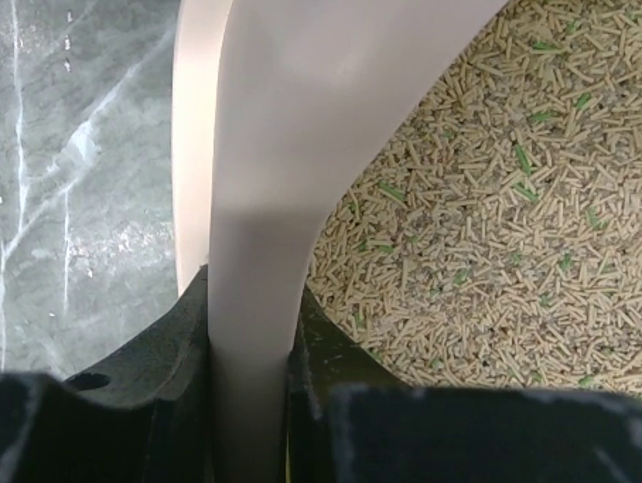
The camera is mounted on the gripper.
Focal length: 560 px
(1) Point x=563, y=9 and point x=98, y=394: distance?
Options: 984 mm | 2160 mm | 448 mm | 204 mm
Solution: 204 mm
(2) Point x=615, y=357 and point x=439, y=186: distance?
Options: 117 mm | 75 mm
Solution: 117 mm
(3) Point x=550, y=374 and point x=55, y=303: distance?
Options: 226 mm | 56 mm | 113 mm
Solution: 226 mm
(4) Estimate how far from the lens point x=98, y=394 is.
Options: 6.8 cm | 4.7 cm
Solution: 6.8 cm
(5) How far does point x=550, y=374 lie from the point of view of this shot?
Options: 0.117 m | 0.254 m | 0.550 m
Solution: 0.254 m
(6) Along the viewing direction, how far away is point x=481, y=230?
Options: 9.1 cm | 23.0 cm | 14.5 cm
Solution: 23.0 cm
